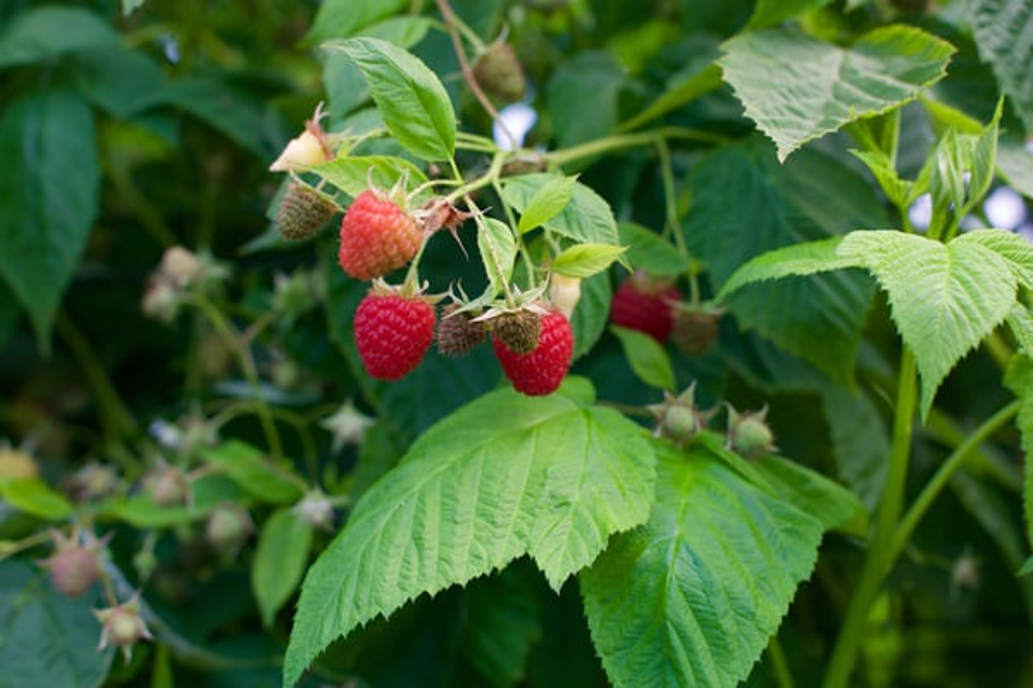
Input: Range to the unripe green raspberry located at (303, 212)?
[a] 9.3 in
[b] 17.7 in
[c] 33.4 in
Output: b
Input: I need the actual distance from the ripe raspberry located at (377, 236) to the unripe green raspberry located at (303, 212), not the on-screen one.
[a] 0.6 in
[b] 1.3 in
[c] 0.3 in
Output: b
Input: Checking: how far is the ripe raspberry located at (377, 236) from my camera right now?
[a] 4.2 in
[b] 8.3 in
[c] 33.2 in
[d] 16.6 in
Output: d
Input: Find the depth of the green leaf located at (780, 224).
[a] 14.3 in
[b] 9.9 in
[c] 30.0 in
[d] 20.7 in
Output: d
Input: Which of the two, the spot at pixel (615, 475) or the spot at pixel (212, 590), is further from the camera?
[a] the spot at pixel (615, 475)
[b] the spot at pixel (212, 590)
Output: b
